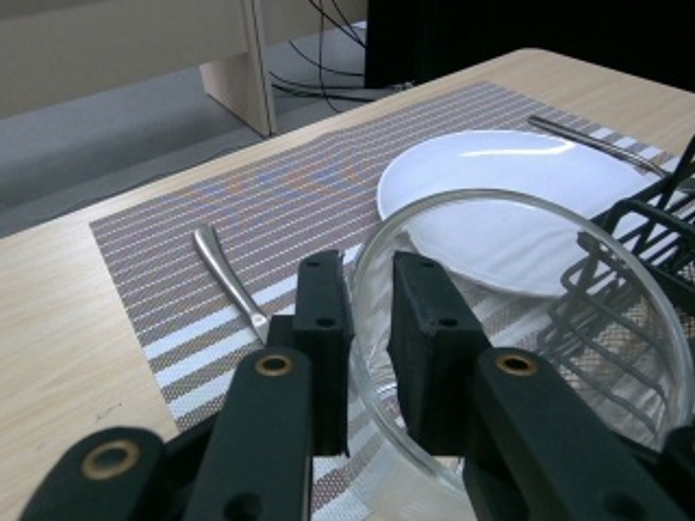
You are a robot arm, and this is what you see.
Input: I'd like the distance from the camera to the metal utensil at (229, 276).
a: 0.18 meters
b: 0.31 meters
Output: b
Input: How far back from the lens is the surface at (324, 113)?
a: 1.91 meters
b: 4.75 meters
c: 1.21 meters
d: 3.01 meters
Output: a
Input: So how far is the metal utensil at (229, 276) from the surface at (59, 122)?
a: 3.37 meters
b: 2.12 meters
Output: b
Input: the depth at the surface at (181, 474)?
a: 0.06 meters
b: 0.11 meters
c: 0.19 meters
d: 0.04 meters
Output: a
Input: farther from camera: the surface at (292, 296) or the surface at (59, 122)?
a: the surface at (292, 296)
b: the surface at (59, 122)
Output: b
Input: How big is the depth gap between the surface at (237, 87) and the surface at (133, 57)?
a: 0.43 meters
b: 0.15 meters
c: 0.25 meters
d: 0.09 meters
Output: a
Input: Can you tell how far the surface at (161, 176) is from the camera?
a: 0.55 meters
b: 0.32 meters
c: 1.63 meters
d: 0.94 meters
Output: c
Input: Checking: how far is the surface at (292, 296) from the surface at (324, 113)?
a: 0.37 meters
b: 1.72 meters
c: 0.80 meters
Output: b
